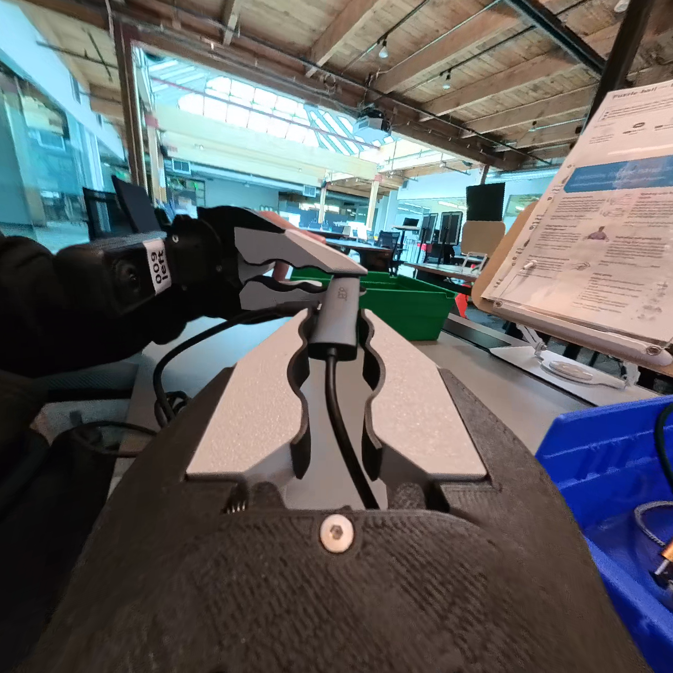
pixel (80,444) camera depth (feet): 0.8
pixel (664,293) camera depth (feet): 1.1
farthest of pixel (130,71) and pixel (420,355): pixel (130,71)
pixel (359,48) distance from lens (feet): 13.6
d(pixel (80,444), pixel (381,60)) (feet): 19.9
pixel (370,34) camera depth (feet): 12.6
